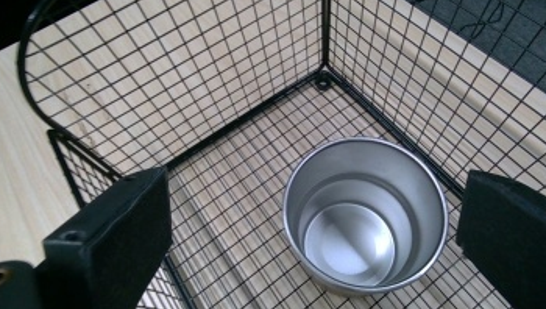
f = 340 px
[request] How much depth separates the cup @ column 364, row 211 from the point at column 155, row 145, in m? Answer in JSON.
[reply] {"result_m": 0.055}
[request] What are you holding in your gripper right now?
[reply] Nothing; the fingers are open and apart.
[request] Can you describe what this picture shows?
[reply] A shiny metal cup stands inside a black wire basket on a light wood surface, with dark gripper fingers at the left and right edges.
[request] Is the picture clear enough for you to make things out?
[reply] Yes, it's bright enough and reasonably sharp, though the resolution is low.
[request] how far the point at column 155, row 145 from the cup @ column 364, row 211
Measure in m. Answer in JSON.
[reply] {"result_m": 0.186}
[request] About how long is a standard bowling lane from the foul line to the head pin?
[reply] About 18 metres (60 feet)
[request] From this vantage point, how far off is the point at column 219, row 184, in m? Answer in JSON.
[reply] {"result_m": 0.276}
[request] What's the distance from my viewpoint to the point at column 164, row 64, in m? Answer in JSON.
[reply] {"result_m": 0.348}
